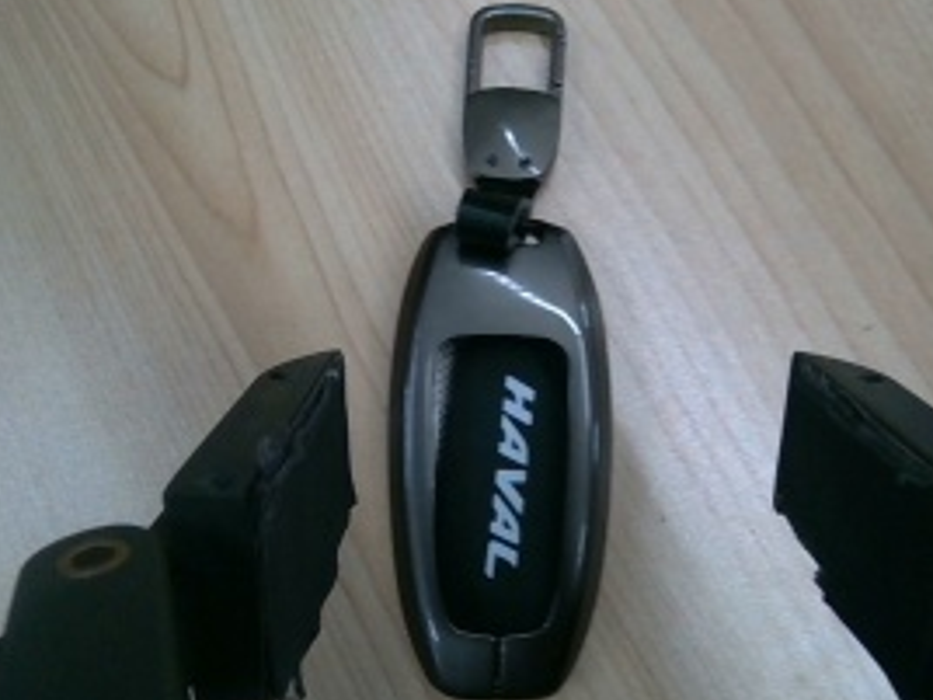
Query: Using the metal clip as the anchor, which vertical direction in the image is the key fob? Answer up or down.
Result: down
Query: Considering the gripper fingers open to 8 centimeters, is the key fob too wide to fit between them? Yes or no?
Result: no
